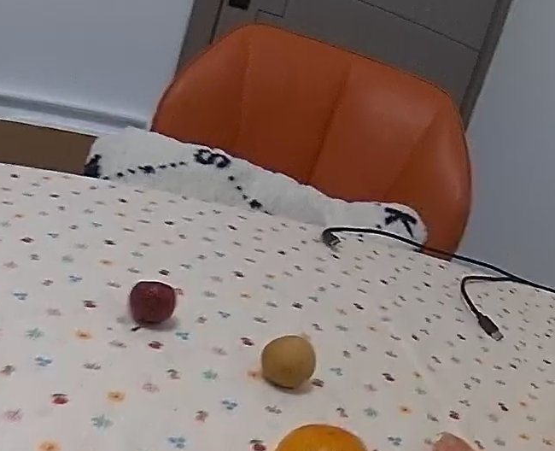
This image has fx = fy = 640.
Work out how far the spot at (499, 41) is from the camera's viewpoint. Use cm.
180.8 centimetres
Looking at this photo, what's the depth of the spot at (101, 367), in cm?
27.6 centimetres
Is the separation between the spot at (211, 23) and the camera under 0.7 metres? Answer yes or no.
no
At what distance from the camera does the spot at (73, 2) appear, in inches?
60.4 inches
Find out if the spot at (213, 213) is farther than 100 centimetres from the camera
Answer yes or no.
no
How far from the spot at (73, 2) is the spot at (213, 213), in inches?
49.5 inches
